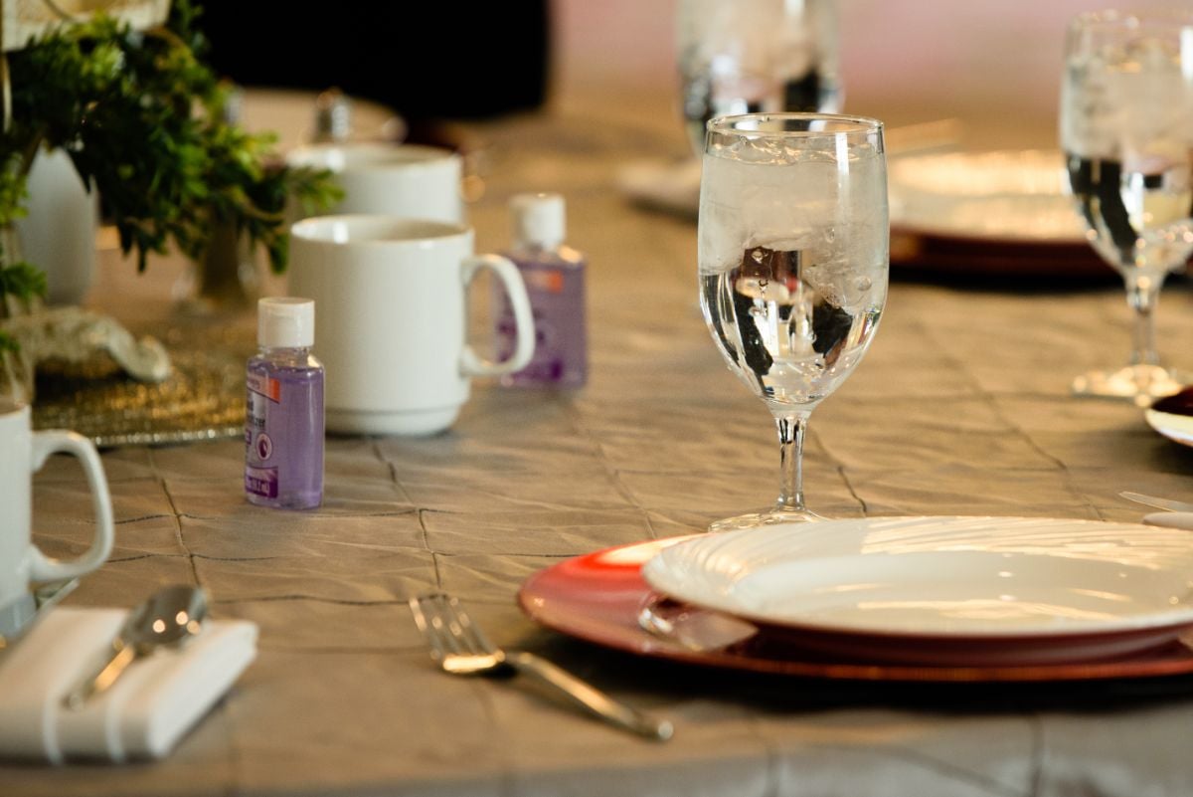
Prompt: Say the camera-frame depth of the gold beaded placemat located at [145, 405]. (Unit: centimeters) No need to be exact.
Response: 131 centimeters

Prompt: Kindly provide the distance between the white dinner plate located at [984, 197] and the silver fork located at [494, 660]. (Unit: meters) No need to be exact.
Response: 0.98 meters

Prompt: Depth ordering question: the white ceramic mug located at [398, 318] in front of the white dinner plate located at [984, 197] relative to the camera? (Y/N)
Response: Y

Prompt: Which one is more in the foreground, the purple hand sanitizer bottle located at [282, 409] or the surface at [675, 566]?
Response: the surface at [675, 566]

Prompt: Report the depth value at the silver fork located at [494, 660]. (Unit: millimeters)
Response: 938 millimeters

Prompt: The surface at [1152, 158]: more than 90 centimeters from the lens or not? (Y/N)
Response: Y

